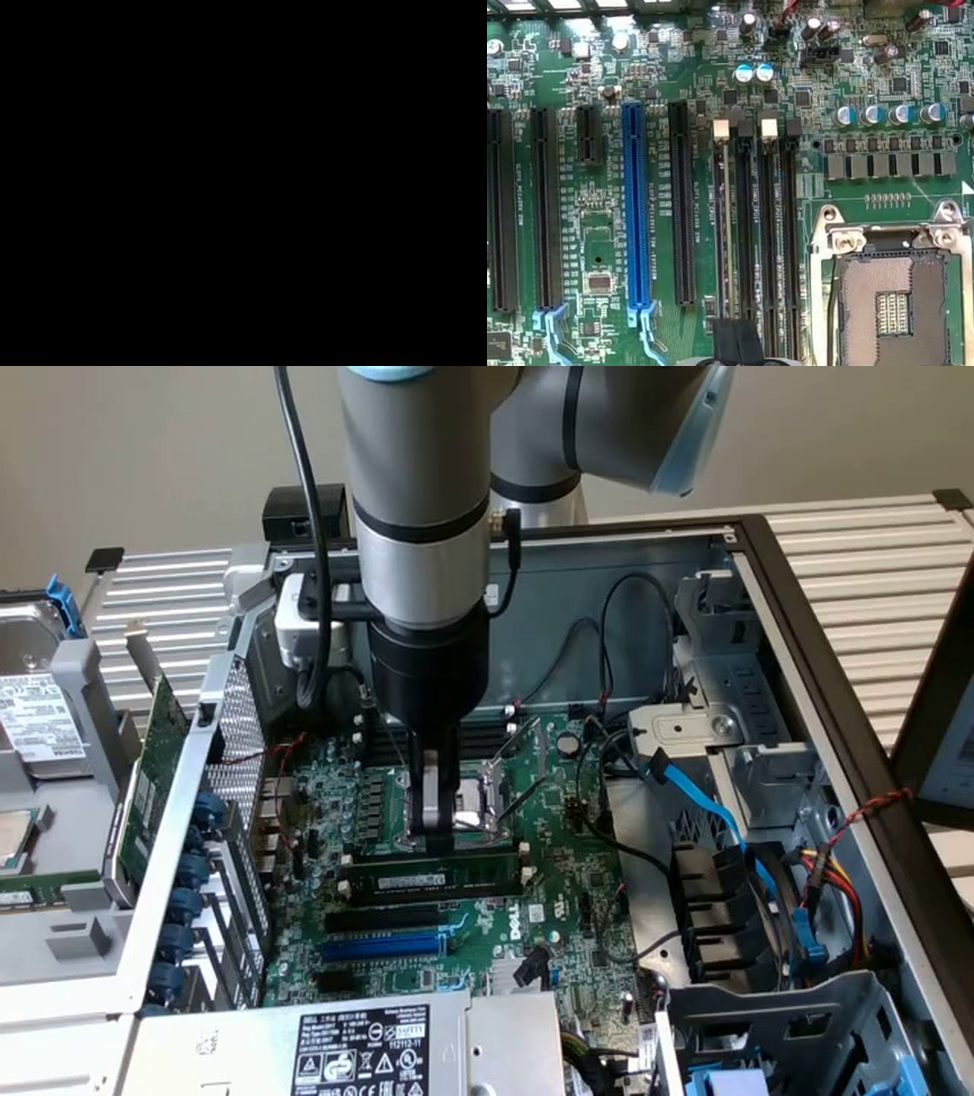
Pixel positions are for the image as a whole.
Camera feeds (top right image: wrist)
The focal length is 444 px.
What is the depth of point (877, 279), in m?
0.203
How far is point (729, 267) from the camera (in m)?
0.203
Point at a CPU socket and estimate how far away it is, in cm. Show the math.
Pixel: (893, 303)
Edge pixels: (809, 291), (973, 289)
Apparent size = √((973 − 809)² + (291 − 289)²) = 164 px
Real size ≈ 7.8 cm
Depth = focal length × real size ÷ apparent size = 444 × 7.8 ÷ 164 = 21.1 cm
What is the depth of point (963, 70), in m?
0.207
